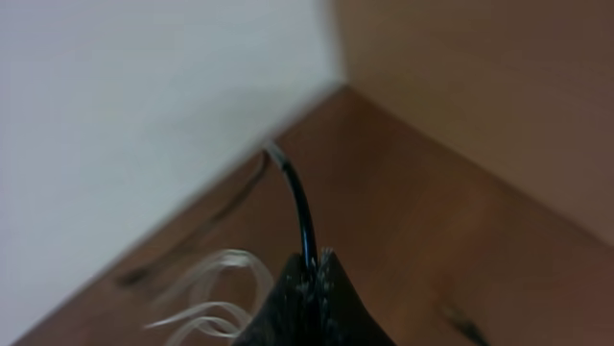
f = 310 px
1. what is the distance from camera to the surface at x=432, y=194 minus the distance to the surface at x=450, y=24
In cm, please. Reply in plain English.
Depth difference is 11.3 centimeters.
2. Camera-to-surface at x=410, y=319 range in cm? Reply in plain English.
35.7 centimeters.
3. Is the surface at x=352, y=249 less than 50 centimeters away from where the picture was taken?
yes
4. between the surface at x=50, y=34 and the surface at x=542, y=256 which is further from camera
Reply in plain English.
The surface at x=542, y=256 is the more distant one.
